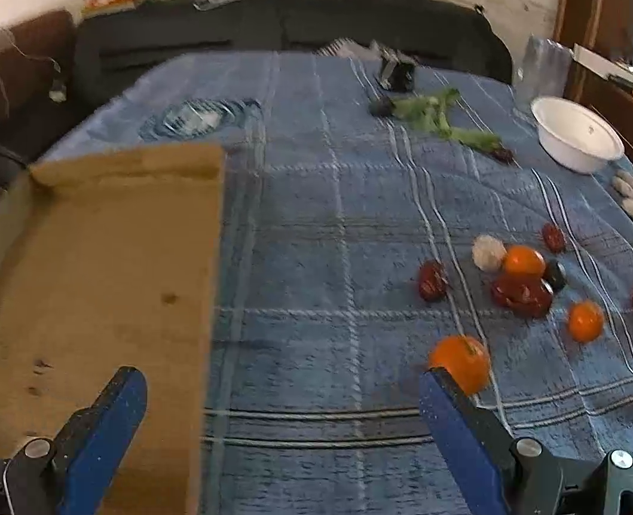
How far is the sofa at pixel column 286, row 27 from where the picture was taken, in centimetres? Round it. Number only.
114
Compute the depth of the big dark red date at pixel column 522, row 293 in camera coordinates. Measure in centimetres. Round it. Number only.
22
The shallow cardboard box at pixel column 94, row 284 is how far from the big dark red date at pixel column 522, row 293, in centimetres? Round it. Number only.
29
